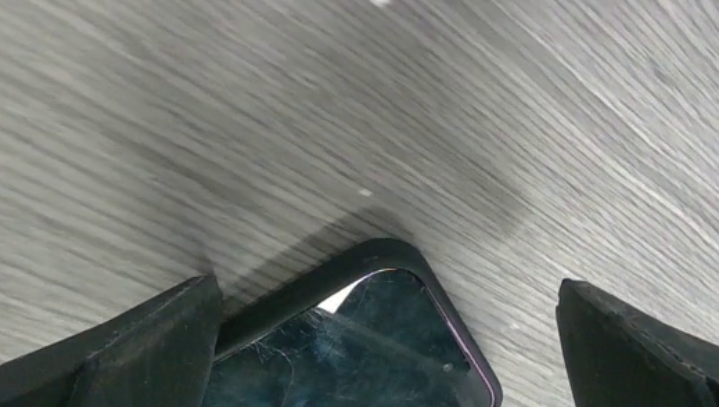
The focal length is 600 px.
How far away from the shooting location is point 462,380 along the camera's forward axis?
0.561 ft

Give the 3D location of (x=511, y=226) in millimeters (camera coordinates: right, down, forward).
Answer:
(42, 6, 163)

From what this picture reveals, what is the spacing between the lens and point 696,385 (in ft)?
0.26

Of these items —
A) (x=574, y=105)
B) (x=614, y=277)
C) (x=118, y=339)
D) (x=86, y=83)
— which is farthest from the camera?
(x=614, y=277)

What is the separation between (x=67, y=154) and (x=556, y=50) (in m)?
0.11

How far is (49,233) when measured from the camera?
13.9cm

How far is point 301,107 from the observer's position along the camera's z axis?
0.14m

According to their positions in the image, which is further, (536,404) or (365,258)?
(536,404)

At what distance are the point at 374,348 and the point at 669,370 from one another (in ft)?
0.28

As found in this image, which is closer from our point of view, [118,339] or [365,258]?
[118,339]

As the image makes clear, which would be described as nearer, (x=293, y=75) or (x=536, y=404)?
(x=293, y=75)

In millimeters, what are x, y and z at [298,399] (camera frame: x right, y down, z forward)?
(-16, 53, 161)

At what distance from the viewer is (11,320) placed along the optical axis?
5.80 inches

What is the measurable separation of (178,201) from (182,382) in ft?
0.14

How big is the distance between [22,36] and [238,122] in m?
0.04

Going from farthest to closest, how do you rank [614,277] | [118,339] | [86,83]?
[614,277], [86,83], [118,339]

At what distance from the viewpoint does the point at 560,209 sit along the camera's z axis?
0.537 ft

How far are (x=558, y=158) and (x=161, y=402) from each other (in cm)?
11.2

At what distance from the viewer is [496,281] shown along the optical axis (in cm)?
17.1

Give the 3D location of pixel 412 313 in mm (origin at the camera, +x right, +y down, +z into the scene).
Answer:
(14, 29, 157)

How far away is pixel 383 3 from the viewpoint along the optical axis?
0.13 meters

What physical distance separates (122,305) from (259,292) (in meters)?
0.03

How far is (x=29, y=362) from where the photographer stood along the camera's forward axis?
0.10 m
